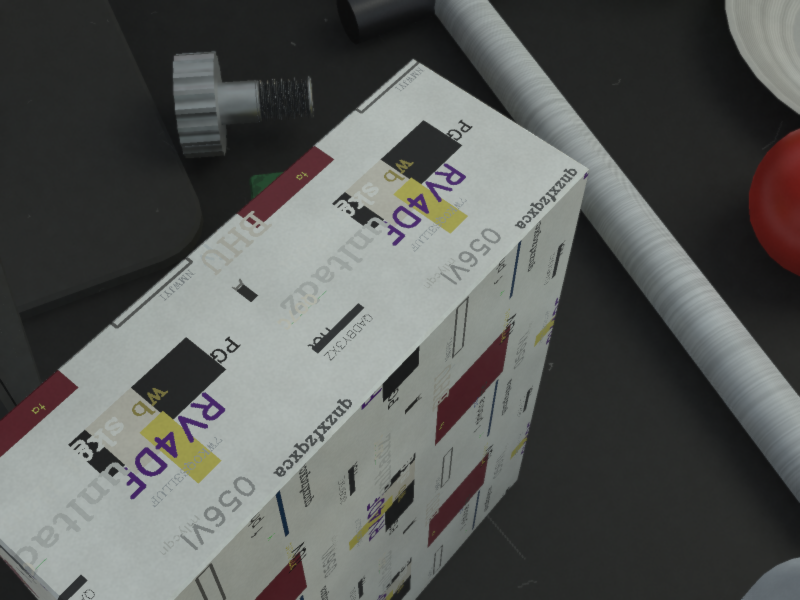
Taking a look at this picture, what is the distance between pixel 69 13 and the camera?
583mm

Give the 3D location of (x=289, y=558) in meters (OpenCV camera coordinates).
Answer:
(-0.027, 0.063, 0.277)

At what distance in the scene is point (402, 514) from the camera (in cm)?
34.2

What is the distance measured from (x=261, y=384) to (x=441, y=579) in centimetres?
20.9

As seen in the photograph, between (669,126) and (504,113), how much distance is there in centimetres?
8.1

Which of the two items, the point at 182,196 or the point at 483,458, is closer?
the point at 483,458

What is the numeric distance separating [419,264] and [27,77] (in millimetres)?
357

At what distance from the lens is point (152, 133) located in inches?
21.33

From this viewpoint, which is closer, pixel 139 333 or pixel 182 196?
pixel 139 333

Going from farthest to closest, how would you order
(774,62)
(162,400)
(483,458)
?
(774,62), (483,458), (162,400)

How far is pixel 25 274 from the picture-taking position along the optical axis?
50.0cm

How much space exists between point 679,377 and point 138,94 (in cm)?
28.8

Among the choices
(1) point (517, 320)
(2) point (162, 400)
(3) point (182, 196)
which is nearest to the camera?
(2) point (162, 400)

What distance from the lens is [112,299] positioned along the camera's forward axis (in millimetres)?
505

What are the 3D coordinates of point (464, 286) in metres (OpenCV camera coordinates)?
(0.015, -0.003, 0.270)

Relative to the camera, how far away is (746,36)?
1.851 feet

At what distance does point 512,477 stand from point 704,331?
0.333 feet

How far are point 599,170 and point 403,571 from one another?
213 millimetres

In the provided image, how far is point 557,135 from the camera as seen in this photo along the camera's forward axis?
525 millimetres

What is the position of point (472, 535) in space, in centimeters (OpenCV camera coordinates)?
(2.8, 9.2, 44.8)

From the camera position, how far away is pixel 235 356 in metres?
0.26

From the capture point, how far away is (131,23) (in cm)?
59.4

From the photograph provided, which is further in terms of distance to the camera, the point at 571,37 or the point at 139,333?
the point at 571,37
